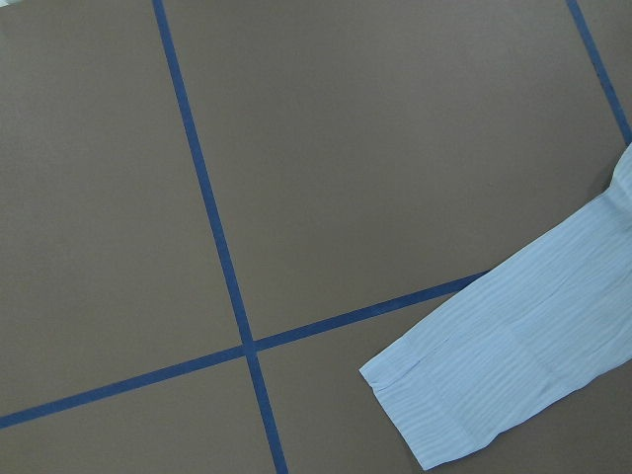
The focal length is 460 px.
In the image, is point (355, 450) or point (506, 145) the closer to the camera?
point (355, 450)

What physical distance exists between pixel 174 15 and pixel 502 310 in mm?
427

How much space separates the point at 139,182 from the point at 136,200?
0.060 ft

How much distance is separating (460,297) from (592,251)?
0.423 feet

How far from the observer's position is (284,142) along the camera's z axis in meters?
0.441

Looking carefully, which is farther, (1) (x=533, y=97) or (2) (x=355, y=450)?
(1) (x=533, y=97)

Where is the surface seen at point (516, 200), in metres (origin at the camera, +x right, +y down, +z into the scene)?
(0.187, -0.036, 0.429)

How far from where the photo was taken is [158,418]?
1.325 feet

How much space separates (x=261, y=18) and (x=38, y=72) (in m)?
0.228

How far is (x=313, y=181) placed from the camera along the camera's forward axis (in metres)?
0.434

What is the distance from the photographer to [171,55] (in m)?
0.456

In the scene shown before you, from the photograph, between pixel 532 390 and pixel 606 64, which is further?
pixel 606 64

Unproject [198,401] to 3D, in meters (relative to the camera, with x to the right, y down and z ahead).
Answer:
(-0.104, 0.143, 0.406)

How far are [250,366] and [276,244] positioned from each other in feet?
0.369

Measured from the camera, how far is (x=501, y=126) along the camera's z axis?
17.33 inches

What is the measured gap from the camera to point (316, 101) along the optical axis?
44.7 centimetres

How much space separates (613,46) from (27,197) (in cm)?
58.9

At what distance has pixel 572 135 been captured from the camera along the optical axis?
438mm

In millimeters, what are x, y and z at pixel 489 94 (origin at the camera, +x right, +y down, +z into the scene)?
(168, -141, 446)

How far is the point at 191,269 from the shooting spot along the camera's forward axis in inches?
16.67

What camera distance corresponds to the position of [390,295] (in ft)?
1.369
